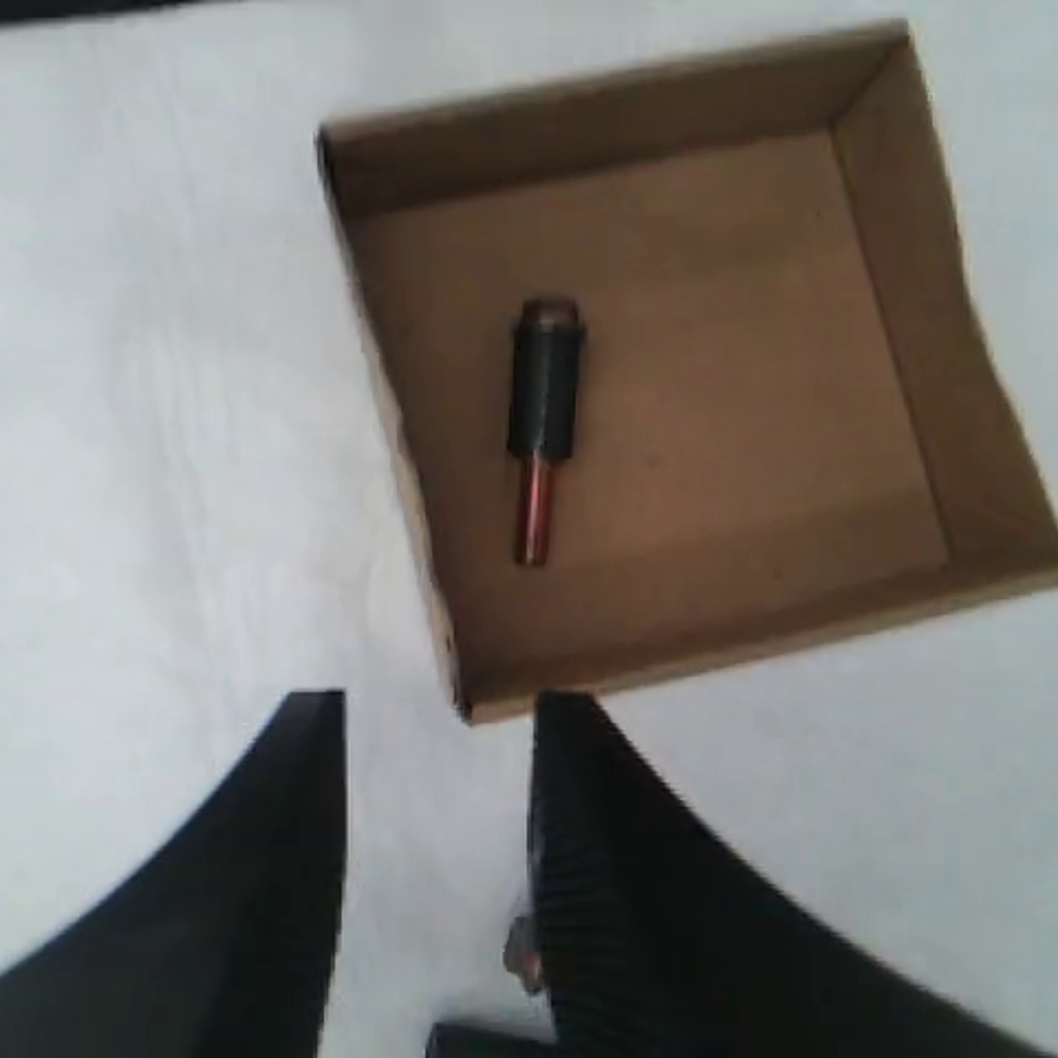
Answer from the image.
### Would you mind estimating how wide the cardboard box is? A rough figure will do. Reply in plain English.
Around 6 inches, I'd say.

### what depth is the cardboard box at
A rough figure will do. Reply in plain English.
The camera is 13 inches from the cardboard box.

